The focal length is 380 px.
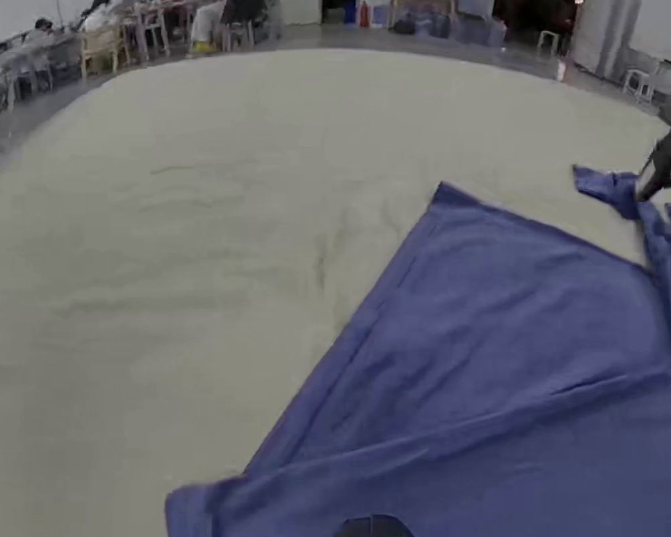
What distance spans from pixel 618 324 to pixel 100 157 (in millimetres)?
724

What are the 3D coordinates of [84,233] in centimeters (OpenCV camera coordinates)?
(-28.5, -5.4, 38.0)

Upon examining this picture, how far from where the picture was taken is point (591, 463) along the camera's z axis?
0.589 feet

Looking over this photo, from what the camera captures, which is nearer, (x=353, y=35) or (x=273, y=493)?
(x=273, y=493)

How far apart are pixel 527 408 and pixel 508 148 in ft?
1.435

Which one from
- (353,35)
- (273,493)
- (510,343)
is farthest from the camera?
(353,35)

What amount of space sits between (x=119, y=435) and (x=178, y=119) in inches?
23.39

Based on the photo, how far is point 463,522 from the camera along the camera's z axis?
16.1 cm

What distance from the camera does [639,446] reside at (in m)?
0.184

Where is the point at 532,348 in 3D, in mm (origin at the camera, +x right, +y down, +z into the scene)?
(144, 54, 248)

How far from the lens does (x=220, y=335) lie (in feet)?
0.868

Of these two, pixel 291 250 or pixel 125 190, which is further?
pixel 125 190

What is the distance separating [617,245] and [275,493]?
424 mm

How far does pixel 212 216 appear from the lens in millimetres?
379

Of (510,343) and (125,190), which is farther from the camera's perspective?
(125,190)

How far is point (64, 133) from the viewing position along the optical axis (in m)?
0.706

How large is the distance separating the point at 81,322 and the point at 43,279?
0.108m

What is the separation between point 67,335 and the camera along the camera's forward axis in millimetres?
270

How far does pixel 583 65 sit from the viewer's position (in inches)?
194.18

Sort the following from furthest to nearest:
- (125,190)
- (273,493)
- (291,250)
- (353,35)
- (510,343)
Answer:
(353,35) > (125,190) > (291,250) > (510,343) > (273,493)

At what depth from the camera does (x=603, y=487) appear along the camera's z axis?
6.58 inches

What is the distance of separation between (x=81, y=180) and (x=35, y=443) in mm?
418

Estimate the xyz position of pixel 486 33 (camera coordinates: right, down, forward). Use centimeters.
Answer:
(208.8, -362.7, 479.4)
